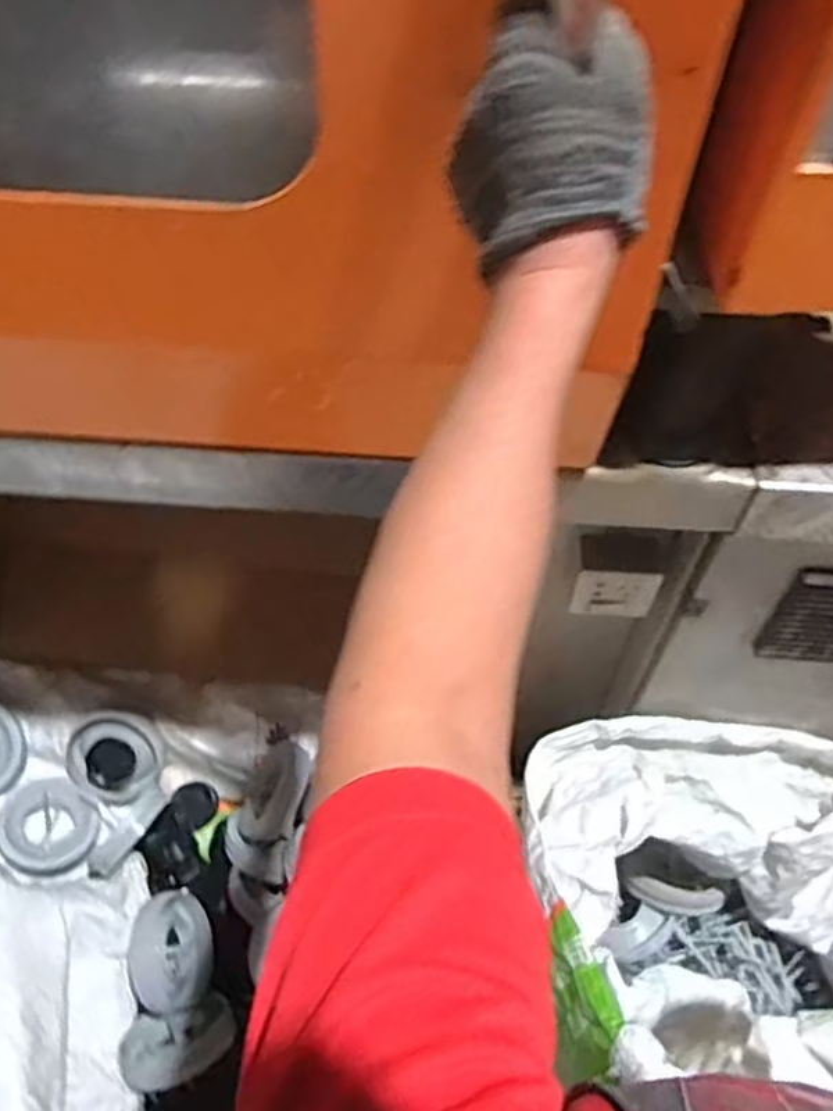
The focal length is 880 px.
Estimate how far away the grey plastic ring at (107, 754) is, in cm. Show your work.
Edges: (67, 759), (159, 759)
Physical size ~ 13.1 cm
Apparent size = 159 - 67 = 92 px
Depth = focal length * physical size / apparent size = 880 * 13.1 / 92 = 125.3 cm
